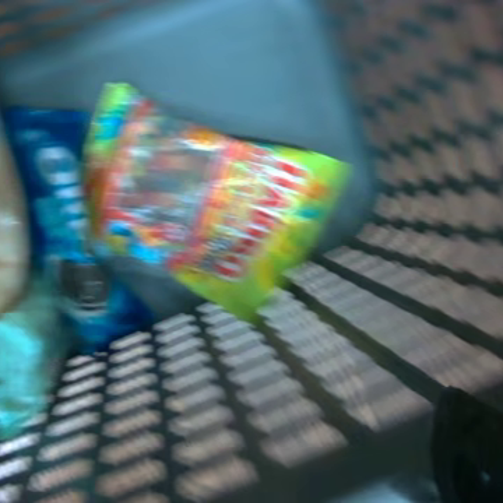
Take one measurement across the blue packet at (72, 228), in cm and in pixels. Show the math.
Physical size ~ 18.1 cm
Opposite edges: (35, 110), (108, 343)
Size in pixels = sqrt((108 - 35)**2 + (343 - 110)**2) = 244 px
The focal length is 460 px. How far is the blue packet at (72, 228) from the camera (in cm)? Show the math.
Depth = focal length * physical size / size in pixels = 460 * 18.1 / 244 = 34.1 cm
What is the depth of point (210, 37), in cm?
35.4
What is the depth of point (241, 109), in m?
0.362
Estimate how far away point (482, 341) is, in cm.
19.3
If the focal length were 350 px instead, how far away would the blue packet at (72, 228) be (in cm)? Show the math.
Depth = focal length * physical size / size in pixels = 350 * 18.1 / 244 = 26.0 cm
